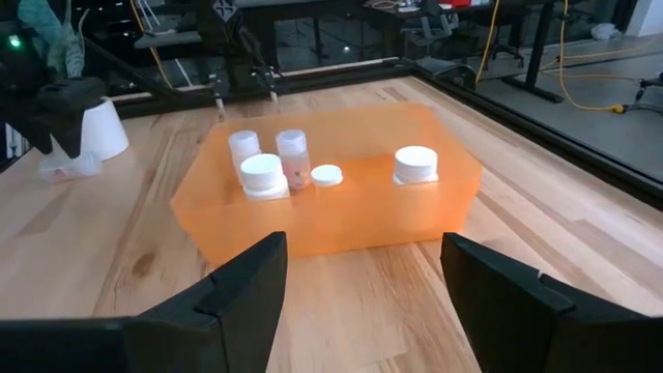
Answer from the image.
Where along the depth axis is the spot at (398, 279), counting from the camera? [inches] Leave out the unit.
10.6
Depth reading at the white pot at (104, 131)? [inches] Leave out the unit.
19.0
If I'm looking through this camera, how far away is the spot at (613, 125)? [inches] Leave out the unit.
92.8
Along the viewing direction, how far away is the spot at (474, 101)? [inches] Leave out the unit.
22.4
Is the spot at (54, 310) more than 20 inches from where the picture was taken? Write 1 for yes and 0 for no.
0
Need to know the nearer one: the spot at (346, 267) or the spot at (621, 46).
spot at (346, 267)
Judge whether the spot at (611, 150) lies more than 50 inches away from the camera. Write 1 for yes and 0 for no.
1
